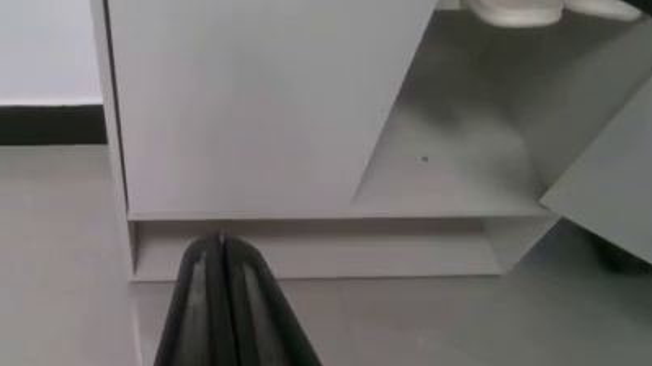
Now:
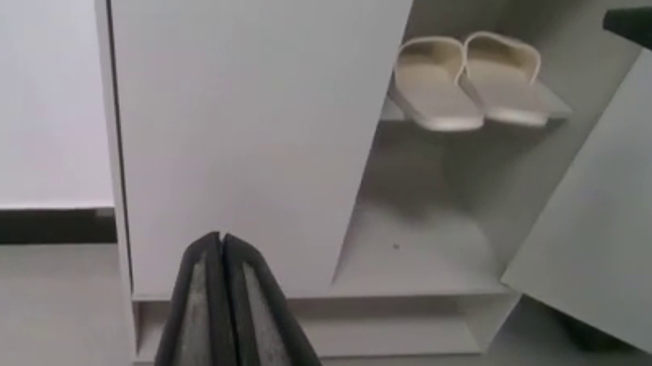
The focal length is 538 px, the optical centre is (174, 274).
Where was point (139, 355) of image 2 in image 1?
[136, 274]
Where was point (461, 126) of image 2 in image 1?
[532, 21]
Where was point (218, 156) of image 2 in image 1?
[229, 56]
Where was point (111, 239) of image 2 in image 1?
[102, 142]
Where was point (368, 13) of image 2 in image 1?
out of view
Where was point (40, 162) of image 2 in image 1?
[19, 51]
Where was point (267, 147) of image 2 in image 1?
[289, 47]
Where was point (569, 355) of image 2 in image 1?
[595, 278]
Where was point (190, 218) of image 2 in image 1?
[193, 130]
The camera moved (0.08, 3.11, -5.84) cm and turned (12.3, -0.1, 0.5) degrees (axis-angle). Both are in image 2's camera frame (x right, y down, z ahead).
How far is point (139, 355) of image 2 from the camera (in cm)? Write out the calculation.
Same point in image 1: (136, 274)
Lens distortion: small
With the camera's turn undone = (136, 274) rotated by (-12.3, 0.1, -0.5) degrees = (137, 392)
Shift in y = 392 − 355 = 37 px
Pixels from centre = 392 − 274 = 118 px
Depth = (focal length × move down − pixels from centre × move ahead) / shift = (538 × 3.11 − 118 × (-5.84)) / 37 = (1673.18 − (-689.12)) / 37 = 2362.3 / 37 = 63.8 cm
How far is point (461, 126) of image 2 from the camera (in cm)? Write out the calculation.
Same point in image 1: (532, 21)
Lens distortion: small
With the camera's turn undone = (532, 21) rotated by (-12.3, 0.1, -0.5) degrees = (506, 148)
Shift in x = 506 − 461 = 45 px
Pixels from centre = 506 − 174 = 332 px
Depth = (focal length × move right − pixels from centre × move ahead) / shift = (538 × 0.08 − 332 × (-5.84)) / 45 = (43.04 − (-1938.88)) / 45 = 1981.92 / 45 = 44.0 cm
